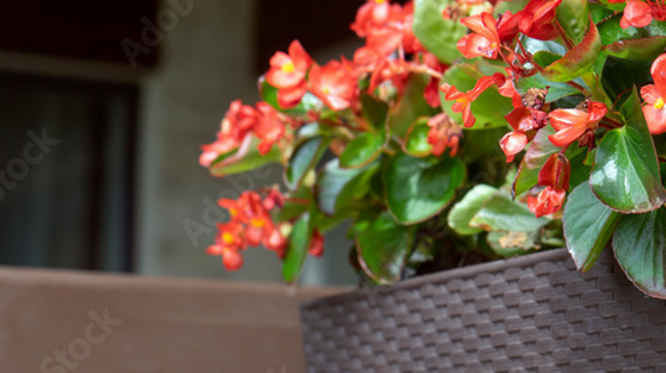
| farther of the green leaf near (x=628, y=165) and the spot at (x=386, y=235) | the spot at (x=386, y=235) |
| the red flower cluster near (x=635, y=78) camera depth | 138 cm |
